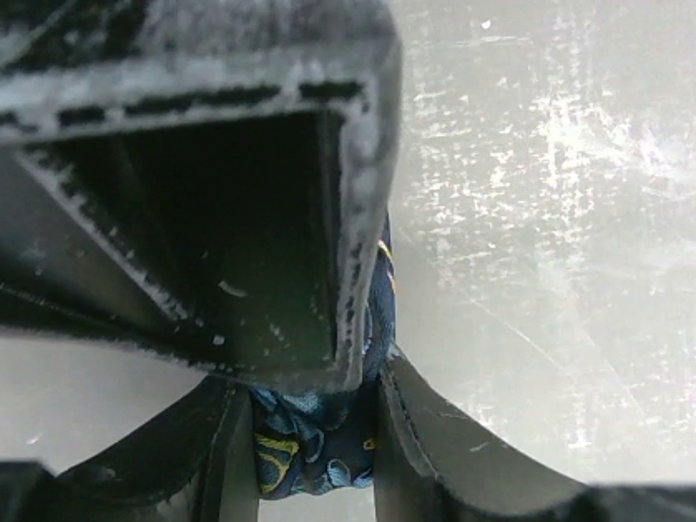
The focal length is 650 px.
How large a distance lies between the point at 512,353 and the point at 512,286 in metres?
0.016

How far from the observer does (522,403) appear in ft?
0.515

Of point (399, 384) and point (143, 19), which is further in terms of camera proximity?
point (399, 384)

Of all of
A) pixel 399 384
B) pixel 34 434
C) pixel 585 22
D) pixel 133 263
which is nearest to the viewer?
pixel 133 263

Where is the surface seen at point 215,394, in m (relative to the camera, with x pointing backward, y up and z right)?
(-0.106, -0.022, -0.022)

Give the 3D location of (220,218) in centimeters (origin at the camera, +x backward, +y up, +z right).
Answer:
(-6.7, 0.4, -1.3)

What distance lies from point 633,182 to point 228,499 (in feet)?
0.364

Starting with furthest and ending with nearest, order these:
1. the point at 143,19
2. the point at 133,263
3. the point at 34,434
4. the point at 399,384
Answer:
the point at 34,434
the point at 399,384
the point at 133,263
the point at 143,19

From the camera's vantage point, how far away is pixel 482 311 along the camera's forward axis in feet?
0.498

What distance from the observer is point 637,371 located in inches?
6.12

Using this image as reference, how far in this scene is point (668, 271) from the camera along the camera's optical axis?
15.0 centimetres

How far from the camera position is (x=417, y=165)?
0.472ft

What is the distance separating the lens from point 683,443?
0.160 metres

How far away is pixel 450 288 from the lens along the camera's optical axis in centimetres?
15.0

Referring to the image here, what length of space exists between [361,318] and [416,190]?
64 mm

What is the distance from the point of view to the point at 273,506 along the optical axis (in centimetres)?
16.3

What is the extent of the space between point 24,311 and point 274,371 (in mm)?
37

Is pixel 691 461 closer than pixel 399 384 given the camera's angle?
No

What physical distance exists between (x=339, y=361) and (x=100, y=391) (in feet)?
0.284

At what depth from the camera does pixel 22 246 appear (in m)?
0.068

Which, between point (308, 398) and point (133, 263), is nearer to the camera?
point (133, 263)

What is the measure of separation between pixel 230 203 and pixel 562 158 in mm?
99

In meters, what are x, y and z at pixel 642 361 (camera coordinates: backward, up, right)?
(-0.155, -0.024, 0.069)
